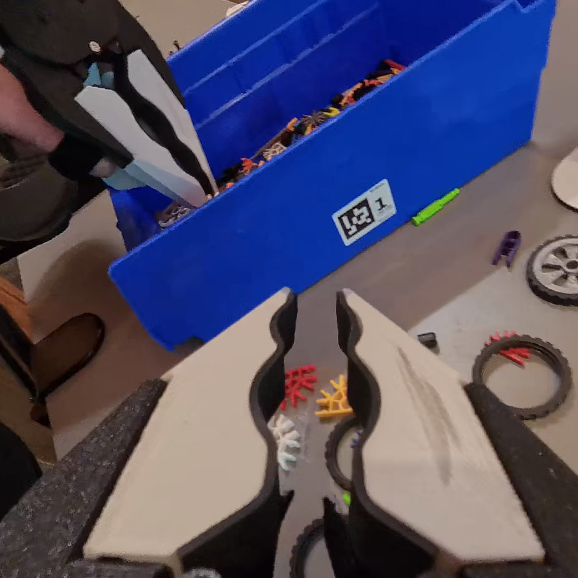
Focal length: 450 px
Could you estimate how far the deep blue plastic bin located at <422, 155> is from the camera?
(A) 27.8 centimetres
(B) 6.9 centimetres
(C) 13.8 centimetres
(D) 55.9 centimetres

A

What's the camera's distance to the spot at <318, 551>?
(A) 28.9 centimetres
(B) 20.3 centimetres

B

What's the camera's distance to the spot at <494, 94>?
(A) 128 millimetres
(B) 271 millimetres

B

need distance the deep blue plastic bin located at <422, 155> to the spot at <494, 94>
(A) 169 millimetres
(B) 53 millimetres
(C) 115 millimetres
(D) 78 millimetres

B

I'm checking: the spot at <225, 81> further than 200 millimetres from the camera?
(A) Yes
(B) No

A

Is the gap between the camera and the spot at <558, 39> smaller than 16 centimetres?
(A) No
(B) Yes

A

